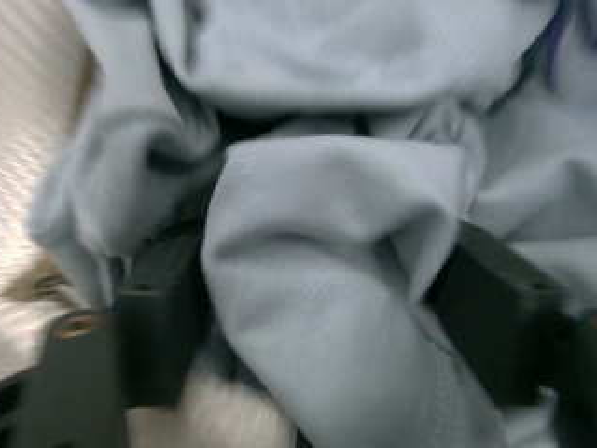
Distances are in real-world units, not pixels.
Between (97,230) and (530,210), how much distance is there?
0.101 metres

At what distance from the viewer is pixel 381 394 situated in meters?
0.076

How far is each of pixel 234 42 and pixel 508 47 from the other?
0.202ft

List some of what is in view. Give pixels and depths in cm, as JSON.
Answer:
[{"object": "cloth", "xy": [331, 232], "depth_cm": 7.5}]

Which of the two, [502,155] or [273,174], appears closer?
[273,174]

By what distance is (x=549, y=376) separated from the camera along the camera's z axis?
0.070 m

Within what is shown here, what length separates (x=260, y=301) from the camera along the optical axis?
0.075m

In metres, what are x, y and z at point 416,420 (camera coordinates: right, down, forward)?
(0.022, 0.037, 0.077)

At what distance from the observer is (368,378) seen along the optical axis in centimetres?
7.6

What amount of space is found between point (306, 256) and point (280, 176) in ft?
0.052

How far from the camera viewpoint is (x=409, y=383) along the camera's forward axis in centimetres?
7.8

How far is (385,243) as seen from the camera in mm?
84

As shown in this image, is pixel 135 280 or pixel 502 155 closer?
pixel 135 280

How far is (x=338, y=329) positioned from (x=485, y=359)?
0.028 metres

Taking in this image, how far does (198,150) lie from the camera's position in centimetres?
8.7

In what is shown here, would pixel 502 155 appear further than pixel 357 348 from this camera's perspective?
Yes

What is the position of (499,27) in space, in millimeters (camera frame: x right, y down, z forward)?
(45, -44, 92)

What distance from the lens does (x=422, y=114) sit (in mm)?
92
